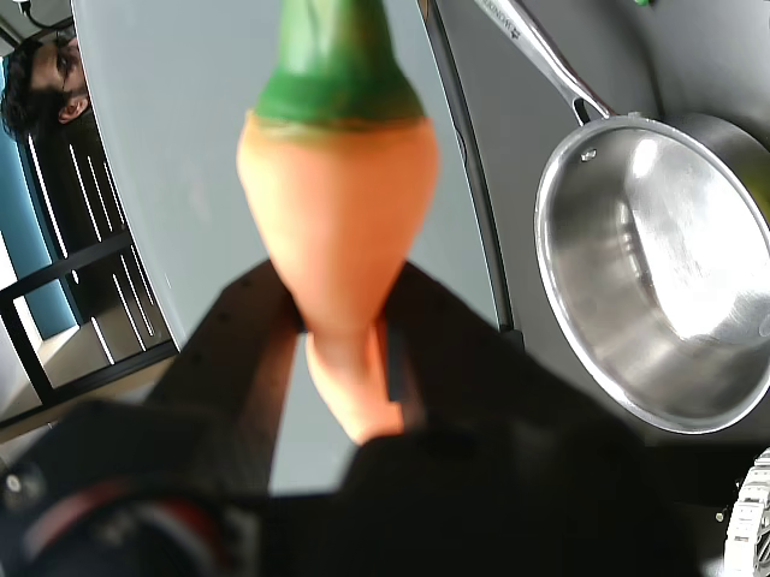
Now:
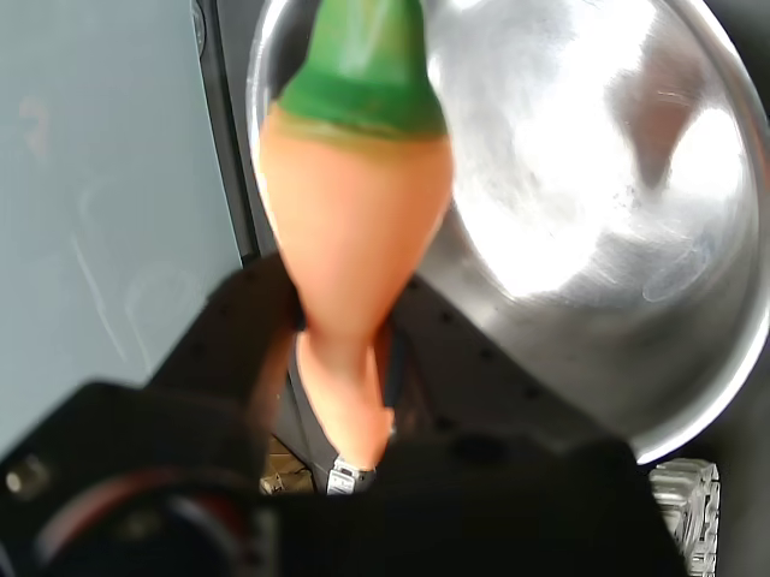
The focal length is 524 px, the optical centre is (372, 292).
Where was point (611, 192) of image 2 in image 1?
[739, 269]
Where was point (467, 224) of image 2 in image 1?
[660, 295]
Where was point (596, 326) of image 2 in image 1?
[734, 355]
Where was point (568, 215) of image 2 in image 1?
[716, 286]
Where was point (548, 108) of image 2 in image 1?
[702, 219]
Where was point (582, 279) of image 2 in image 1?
[725, 325]
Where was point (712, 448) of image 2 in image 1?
out of view
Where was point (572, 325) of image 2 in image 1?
[720, 356]
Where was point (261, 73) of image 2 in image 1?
[544, 204]
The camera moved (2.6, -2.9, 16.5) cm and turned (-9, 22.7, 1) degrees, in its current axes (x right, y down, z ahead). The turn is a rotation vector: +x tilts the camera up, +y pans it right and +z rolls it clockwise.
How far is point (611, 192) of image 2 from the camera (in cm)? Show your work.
In image 1: (739, 269)
Lens distortion: too large to triangulate
Estimated depth ~ 22.1 cm
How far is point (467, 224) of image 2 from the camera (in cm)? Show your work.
In image 1: (660, 295)
Lens distortion: too large to triangulate
Estimated depth ~ 27.6 cm
